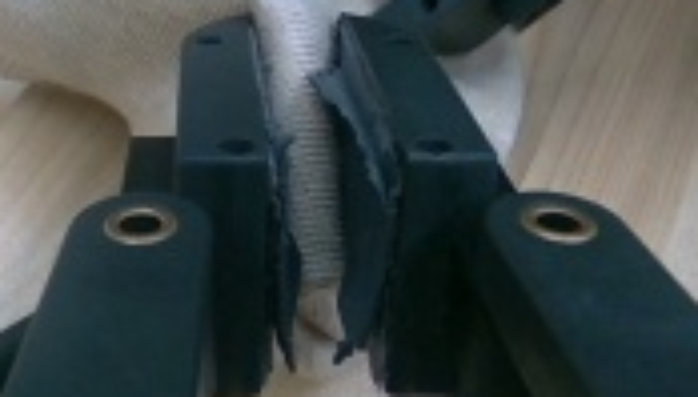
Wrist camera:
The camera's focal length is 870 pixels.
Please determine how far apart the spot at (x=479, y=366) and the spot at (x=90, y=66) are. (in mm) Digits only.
64

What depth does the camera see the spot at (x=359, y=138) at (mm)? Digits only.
89

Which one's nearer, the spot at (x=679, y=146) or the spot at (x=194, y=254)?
spot at (x=194, y=254)

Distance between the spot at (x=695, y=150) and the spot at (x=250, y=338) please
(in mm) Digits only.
131

